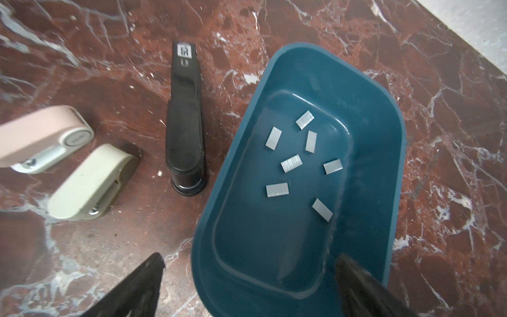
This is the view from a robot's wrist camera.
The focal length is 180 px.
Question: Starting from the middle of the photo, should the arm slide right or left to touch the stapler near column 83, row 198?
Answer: Left.

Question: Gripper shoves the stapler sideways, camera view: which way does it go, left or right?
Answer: Left.

